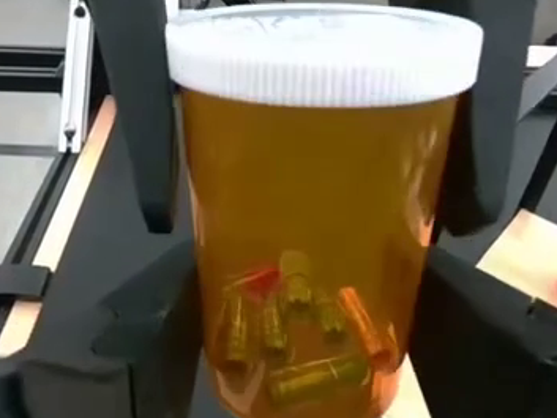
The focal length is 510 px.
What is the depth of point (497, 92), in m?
0.078
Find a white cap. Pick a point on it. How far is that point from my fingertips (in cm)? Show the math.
Where the fingertips would meet: at (297, 253), depth ≈ 10.9 cm
White cap: at (302, 54), depth ≈ 6.0 cm
Forward = object depth - fingertip depth = 6.0 - 10.9 = -4.9 cm
Right of the fingertips ≈ -0.4 cm
Down from the fingertips ≈ -3.2 cm
Distance = √(forward² + right² + down²) = √((-4.9)² + (-0.4)² + (-3.2)²) = 5.9 cm
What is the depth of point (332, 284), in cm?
7.4
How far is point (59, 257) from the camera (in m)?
0.356
